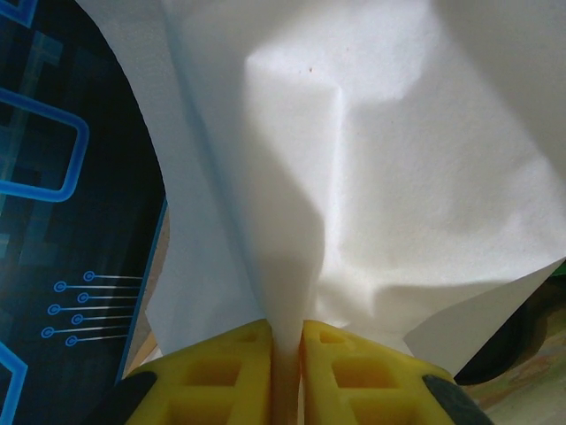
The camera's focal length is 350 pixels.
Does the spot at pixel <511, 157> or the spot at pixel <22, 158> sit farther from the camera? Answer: The spot at pixel <22, 158>
